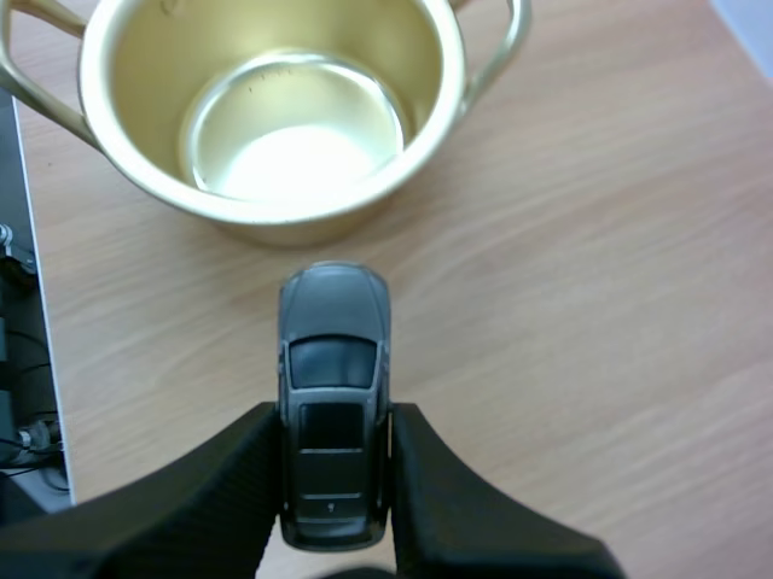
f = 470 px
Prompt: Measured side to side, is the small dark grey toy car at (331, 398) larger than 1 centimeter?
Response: yes

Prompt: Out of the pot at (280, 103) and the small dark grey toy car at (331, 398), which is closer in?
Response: the small dark grey toy car

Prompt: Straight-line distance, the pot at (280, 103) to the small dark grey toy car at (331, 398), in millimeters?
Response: around 218 millimeters

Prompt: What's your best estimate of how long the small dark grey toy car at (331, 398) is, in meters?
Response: around 0.07 meters

